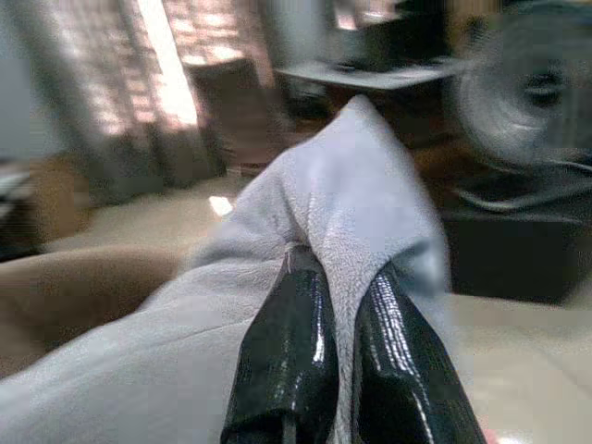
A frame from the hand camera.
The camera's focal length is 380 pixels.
Find the difference in distance from the camera, the point at (542, 139) versus the point at (346, 204). Reply in plain English. Estimated 851 millimeters.
How far off is the point at (416, 342) from whoever took this picture? Reply in plain English. Around 61 millimeters.
From this vantage point, how far off is the point at (306, 171)? Reply in plain English. Estimated at 115 millimeters.
is the point at (500, 77) closer than 2000 millimeters to the camera Yep
closer one? the point at (348, 415) / the point at (220, 292)
Reply in plain English. the point at (348, 415)
If you stretched a string from the point at (346, 204) straight to the point at (416, 342), how long would it be? Reply in plain English. About 42 millimeters, straight-line.
how far between the point at (348, 415) and the point at (220, 292)
Reply in plain English. Estimated: 67 millimeters.
What's the spatial distance between the point at (542, 139) and the point at (500, 77)? Reply in plain English. 193 millimeters or so.
